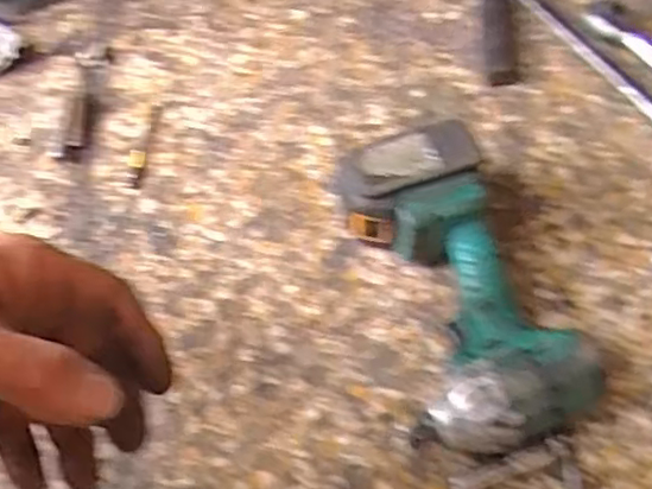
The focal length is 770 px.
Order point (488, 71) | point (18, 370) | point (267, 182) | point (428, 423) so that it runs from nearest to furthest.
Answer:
point (18, 370), point (428, 423), point (267, 182), point (488, 71)

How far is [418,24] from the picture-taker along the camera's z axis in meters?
0.81

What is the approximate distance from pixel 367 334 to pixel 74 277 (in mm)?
337

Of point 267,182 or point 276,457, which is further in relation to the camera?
point 267,182

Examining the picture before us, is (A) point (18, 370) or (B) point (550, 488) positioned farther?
(B) point (550, 488)

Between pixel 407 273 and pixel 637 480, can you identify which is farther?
pixel 407 273

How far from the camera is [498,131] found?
2.338ft

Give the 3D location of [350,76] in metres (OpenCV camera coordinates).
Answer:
(0.025, -0.166, 0.760)

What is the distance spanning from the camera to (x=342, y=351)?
0.59 m

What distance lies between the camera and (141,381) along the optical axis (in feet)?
1.02

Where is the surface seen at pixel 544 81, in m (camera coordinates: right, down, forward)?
(0.214, -0.160, 0.749)

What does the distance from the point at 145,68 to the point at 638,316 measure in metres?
0.51

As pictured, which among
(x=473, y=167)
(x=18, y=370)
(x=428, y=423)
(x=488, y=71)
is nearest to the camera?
(x=18, y=370)

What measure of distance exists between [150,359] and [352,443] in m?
0.27

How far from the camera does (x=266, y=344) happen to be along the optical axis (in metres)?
0.59

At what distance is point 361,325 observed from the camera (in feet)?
1.97

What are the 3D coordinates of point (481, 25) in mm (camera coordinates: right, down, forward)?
(161, -227, 795)

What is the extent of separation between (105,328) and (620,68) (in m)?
0.62

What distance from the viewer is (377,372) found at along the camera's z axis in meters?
0.58

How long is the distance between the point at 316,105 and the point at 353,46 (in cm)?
9.1

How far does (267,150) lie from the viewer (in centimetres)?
71.0

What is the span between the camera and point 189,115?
0.73 meters

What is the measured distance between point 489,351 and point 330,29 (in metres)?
0.42
